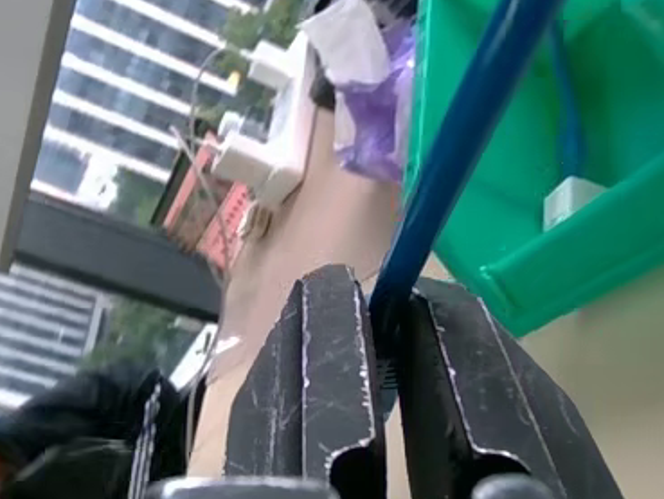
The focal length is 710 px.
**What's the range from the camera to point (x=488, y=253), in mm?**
272 mm.

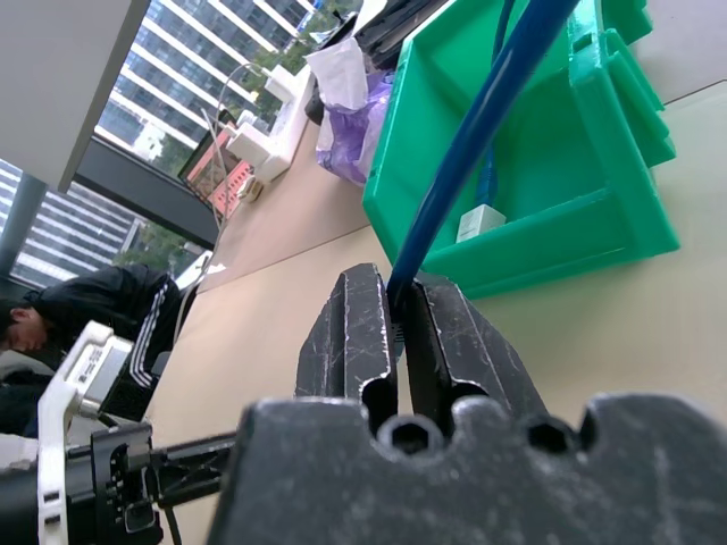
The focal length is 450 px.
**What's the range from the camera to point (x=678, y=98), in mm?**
204 mm.

